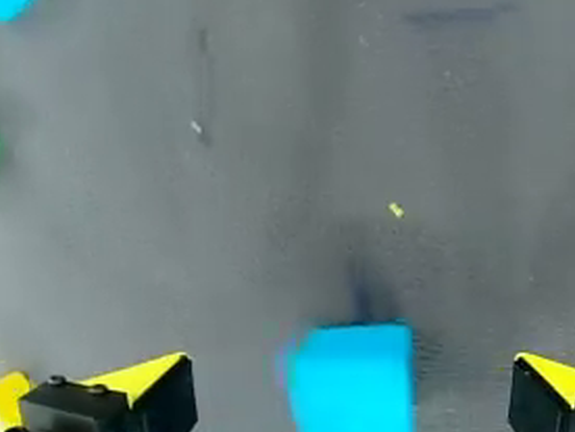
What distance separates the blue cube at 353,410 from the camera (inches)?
4.1
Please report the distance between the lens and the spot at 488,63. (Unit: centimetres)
11.3
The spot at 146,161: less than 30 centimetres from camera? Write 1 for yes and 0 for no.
1
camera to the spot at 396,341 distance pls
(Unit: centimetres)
11.2
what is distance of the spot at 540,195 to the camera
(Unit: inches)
4.4
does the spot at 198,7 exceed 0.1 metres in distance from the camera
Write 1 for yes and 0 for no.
1
